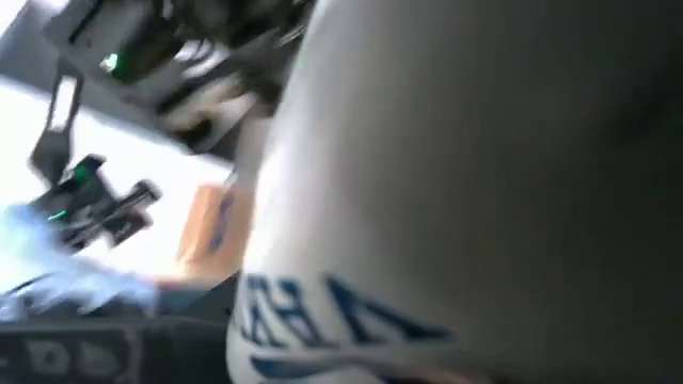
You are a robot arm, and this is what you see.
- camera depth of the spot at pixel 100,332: 34 mm.
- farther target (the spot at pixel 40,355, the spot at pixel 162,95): The spot at pixel 162,95.
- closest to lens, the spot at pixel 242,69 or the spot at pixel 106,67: The spot at pixel 106,67.
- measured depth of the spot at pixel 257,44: 176 mm.
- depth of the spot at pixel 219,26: 163 mm.
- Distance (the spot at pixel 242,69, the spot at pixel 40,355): 172 mm.
